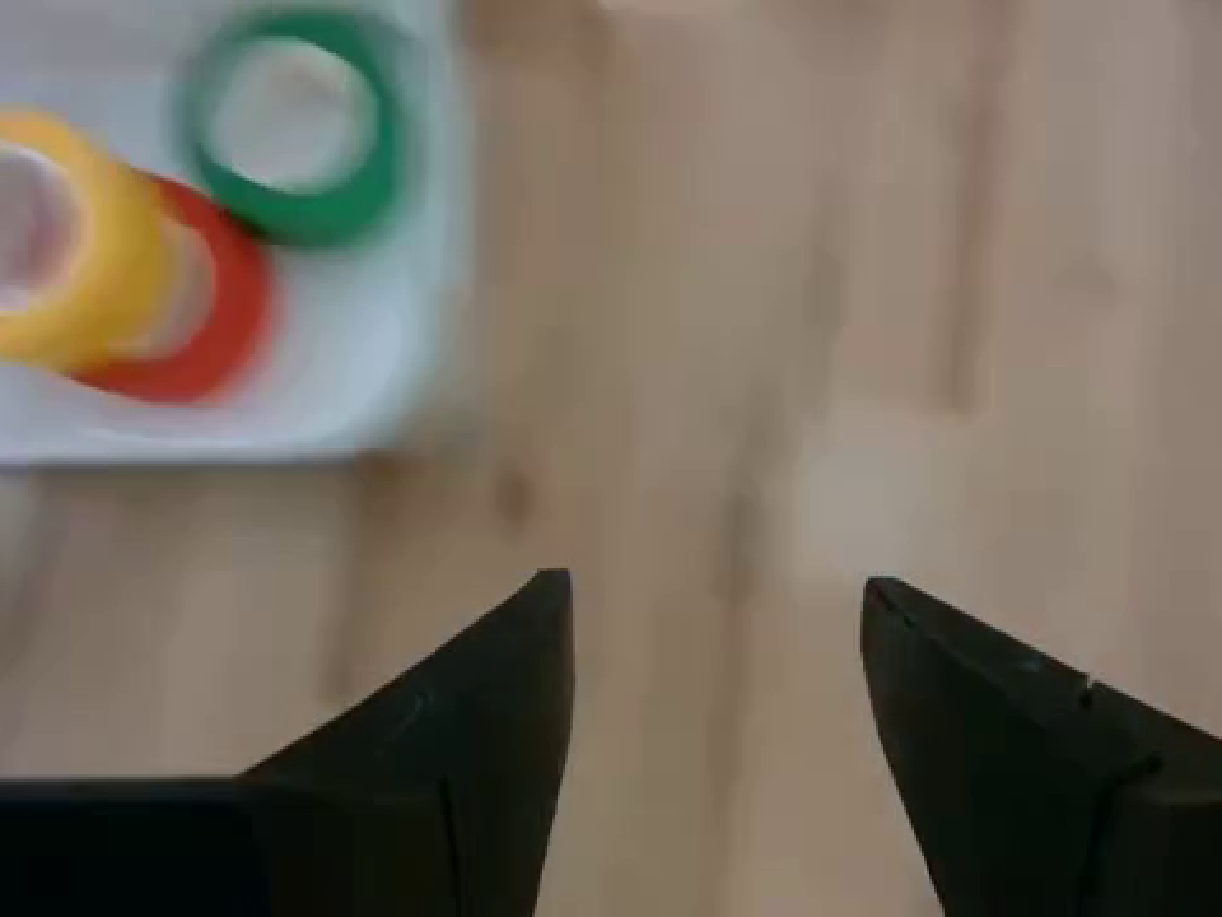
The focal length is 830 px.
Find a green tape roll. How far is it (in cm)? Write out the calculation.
Location: (314, 202)
Edges: (185, 134), (401, 120)
Size in the image = √((401 − 185)² + (134 − 120)²) = 216 px
Real size ≈ 5.9 cm
Distance from the camera = focal length × real size ÷ size in the image = 830 × 5.9 ÷ 216 = 22.7 cm
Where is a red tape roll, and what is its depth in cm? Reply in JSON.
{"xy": [176, 378], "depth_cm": 22.8}
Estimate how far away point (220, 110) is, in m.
0.222
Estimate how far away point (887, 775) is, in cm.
25.1
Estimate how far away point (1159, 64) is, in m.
0.295
